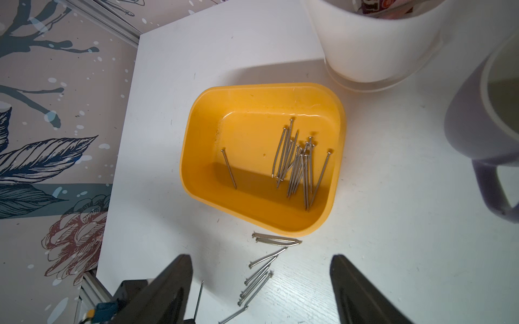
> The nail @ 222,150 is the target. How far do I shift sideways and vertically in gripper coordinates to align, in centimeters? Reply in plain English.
To line the gripper up with the nail @ 222,150 in its own frame, it should move 7.1 centimeters left and 4.7 centimeters down.
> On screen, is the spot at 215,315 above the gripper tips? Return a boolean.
False.
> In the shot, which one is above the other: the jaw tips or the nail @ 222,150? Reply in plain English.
In the shot, the nail @ 222,150 is above the jaw tips.
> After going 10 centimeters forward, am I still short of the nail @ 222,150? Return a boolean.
true
